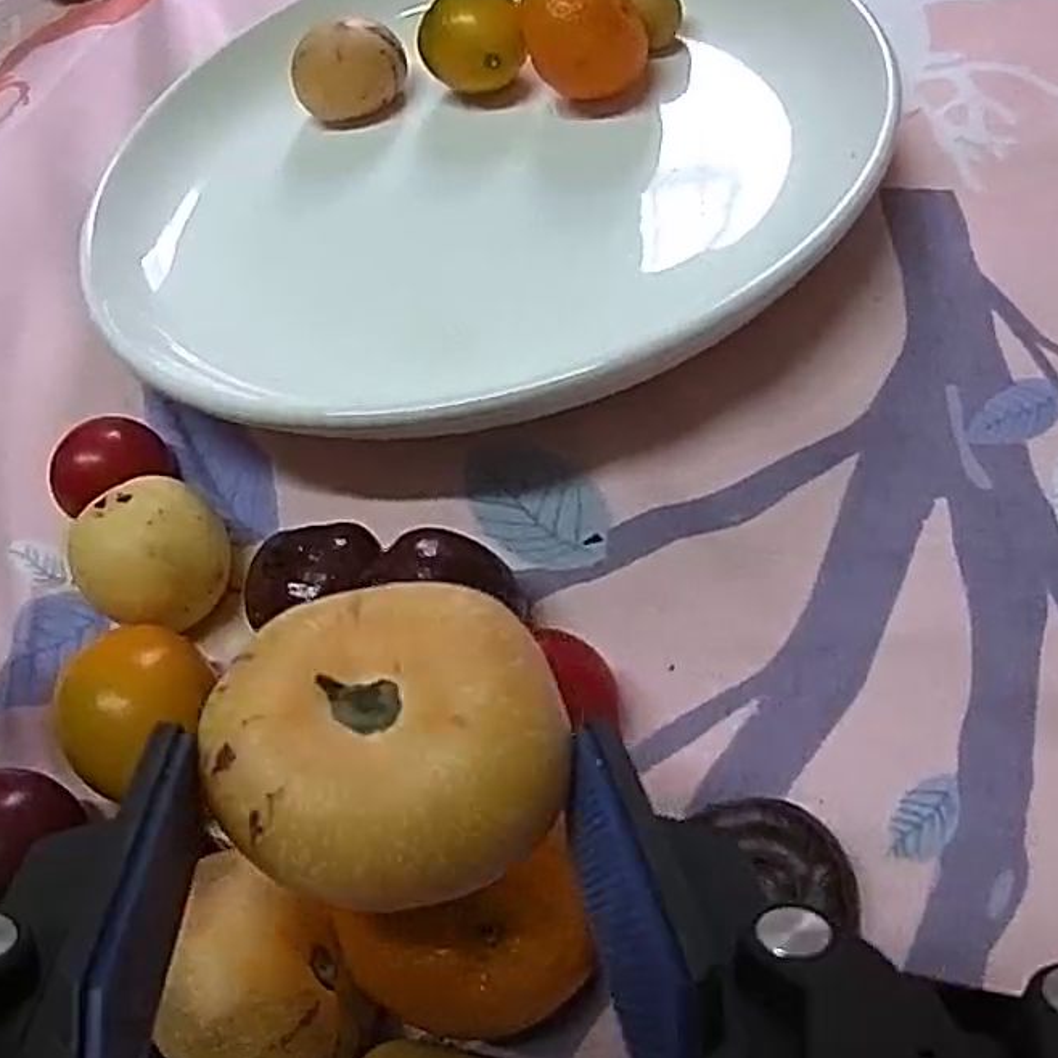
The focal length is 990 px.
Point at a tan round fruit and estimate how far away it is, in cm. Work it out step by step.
Pixel: (389, 742)
Opposite edges: (206, 790), (564, 709)
Apparent span = √((564 - 206)² + (790 - 709)²) = 367 px
True span ≈ 4.4 cm
Distance from the camera = focal length × true span / apparent span = 990 × 4.4 / 367 = 11.9 cm
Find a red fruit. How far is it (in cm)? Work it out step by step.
Pixel: (103, 452)
Opposite edges: (50, 480), (161, 437)
Apparent span = √((161 - 50)² + (480 - 437)²) = 119 px
True span ≈ 3.2 cm
Distance from the camera = focal length × true span / apparent span = 990 × 3.2 / 119 = 26.6 cm
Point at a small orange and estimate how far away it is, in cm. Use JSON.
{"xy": [586, 31], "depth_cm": 27.5}
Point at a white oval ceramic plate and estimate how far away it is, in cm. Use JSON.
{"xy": [452, 262], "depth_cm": 28.0}
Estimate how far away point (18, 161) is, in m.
0.438
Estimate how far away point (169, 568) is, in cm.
21.8
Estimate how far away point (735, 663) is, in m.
0.189
